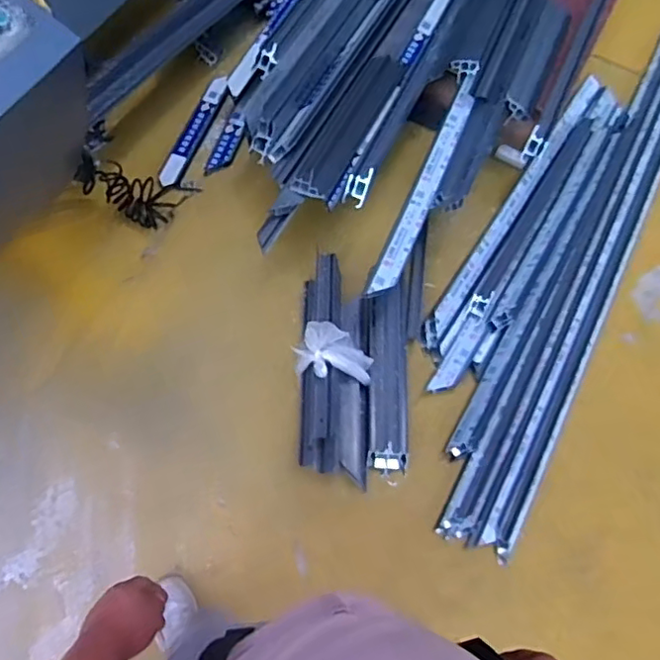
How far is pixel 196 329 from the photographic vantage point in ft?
5.768

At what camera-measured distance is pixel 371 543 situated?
145.0 centimetres

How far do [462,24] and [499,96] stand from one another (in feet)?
0.826

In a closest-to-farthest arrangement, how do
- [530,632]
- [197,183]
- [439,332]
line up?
[530,632], [439,332], [197,183]

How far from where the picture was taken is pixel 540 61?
1.971 m

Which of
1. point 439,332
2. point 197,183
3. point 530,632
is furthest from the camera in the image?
point 197,183

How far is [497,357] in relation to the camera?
169.5 cm

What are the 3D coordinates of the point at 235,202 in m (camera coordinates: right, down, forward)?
(-0.287, -0.388, 1.847)

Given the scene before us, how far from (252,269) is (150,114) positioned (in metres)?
0.673

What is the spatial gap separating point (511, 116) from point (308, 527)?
1.350 m

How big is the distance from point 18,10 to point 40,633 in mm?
1249

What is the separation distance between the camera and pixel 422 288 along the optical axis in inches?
68.69

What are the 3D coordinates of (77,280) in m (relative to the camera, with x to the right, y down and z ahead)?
(-0.699, -0.137, 1.649)

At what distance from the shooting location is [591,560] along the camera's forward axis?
1.522 meters

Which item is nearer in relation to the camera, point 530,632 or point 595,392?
point 530,632

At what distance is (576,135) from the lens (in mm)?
1992

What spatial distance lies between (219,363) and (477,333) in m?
0.735

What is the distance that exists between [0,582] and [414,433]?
1054 mm

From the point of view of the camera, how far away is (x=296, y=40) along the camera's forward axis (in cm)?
184.3

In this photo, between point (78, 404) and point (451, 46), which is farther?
point (451, 46)

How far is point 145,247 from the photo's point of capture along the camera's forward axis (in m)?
1.753

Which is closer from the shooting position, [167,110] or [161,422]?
[161,422]

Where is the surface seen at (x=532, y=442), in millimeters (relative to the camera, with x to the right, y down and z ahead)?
(522, 293, 1603)
